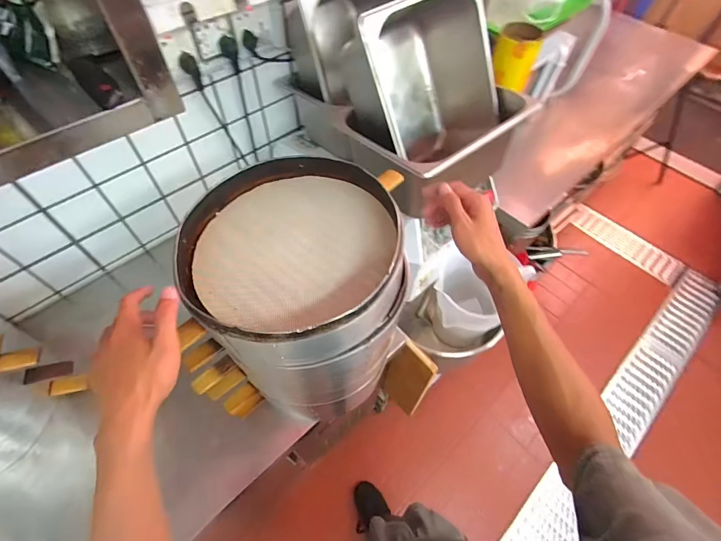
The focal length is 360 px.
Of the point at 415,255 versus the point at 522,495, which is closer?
the point at 415,255

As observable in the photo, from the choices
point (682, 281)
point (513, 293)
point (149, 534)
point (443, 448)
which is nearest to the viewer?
point (149, 534)

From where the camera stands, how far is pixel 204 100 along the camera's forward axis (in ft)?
2.513

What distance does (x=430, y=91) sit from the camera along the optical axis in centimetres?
79.0

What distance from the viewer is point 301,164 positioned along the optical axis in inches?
21.49

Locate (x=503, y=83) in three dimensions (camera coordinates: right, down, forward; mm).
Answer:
(307, -400, 775)

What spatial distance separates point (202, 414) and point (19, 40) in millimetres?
623

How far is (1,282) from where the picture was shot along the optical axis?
719 millimetres

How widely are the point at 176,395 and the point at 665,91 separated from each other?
197.1 centimetres

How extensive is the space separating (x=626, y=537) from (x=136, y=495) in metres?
0.389

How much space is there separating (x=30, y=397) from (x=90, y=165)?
440 mm

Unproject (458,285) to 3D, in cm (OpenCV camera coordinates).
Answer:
(23.9, 3.6, 88.8)

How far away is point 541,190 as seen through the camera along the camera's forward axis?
4.435 feet

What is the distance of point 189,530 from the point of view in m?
0.612

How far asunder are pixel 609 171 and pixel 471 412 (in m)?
1.396

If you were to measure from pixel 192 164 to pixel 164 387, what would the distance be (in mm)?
658

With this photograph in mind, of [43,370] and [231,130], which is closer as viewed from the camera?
[43,370]

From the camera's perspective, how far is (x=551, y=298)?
5.965ft

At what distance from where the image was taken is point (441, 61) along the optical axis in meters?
0.741

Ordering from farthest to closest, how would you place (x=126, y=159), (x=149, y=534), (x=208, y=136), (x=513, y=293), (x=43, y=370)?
(x=208, y=136) → (x=126, y=159) → (x=43, y=370) → (x=513, y=293) → (x=149, y=534)

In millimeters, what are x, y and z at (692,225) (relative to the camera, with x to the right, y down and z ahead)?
(1891, -256, 2064)

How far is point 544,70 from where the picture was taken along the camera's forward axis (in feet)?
3.597

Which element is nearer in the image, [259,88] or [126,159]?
[126,159]
